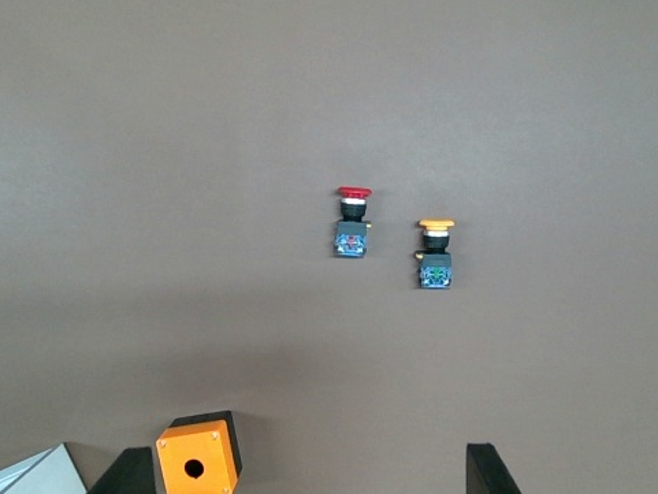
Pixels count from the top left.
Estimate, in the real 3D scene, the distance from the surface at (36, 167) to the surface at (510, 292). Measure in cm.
The distance separating the surface at (36, 167) and the surface at (510, 292) is roughly 57.4 centimetres.
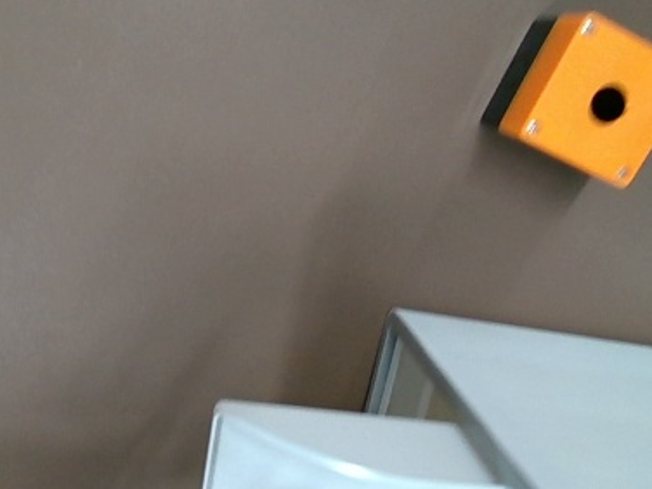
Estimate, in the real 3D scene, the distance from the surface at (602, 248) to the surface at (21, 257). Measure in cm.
The distance separating the surface at (602, 248) and the surface at (21, 257) is roughly 40.5 centimetres.
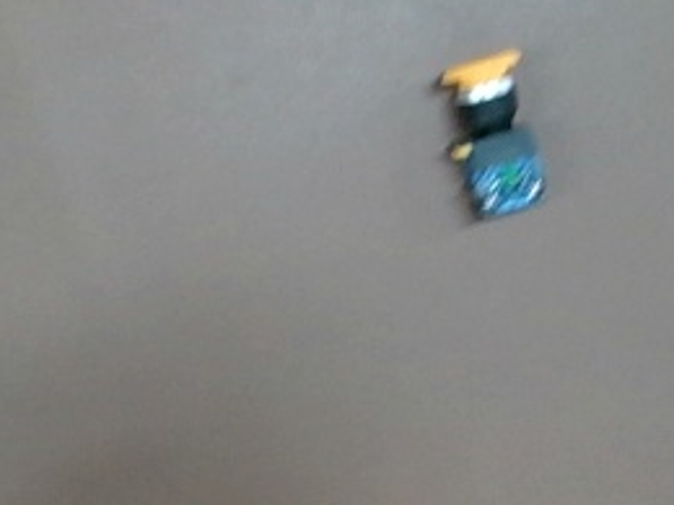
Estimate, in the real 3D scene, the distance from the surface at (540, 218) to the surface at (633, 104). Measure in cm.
The distance separating the surface at (540, 218) and the surface at (633, 104) is roughly 7.5 centimetres.
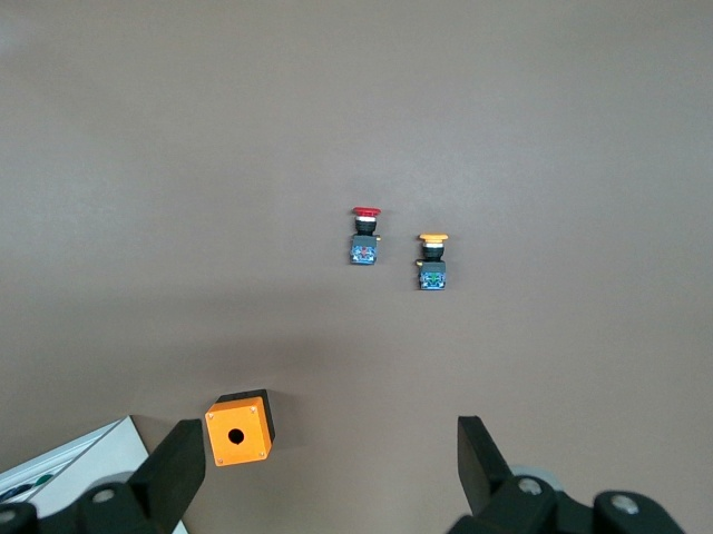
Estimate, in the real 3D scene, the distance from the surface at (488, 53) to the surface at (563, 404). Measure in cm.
The distance separating the surface at (488, 53) and the surface at (563, 404) is roughly 51.7 centimetres.
